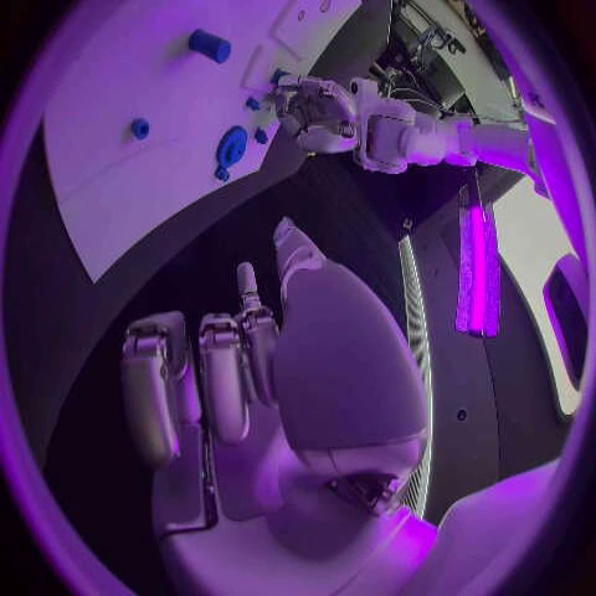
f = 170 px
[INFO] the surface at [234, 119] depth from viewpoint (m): 0.18
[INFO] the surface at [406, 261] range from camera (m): 2.03
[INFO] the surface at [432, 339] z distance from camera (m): 1.25
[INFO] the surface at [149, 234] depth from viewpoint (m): 0.18
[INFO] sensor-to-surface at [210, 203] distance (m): 0.30
